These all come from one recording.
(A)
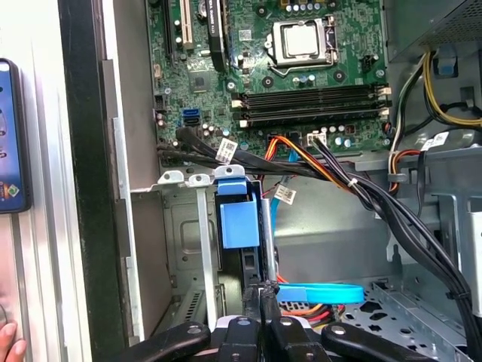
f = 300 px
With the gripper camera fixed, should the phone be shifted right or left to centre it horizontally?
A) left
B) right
B) right
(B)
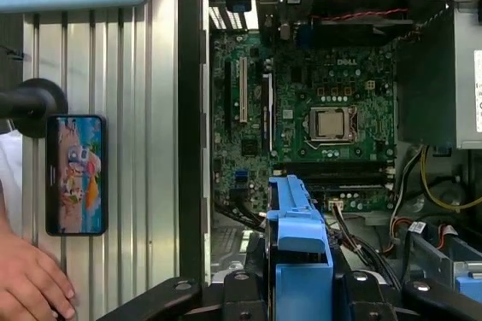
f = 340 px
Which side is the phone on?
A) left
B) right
A) left
